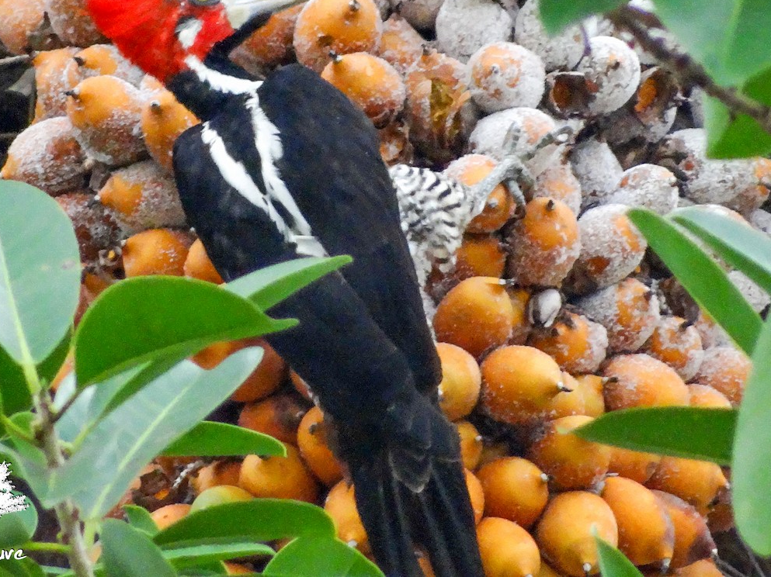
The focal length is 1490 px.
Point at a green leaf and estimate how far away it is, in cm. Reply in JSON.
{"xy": [161, 323], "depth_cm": 66.0}
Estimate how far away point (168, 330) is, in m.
0.660
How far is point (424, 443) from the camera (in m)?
0.985
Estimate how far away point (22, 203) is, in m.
0.720
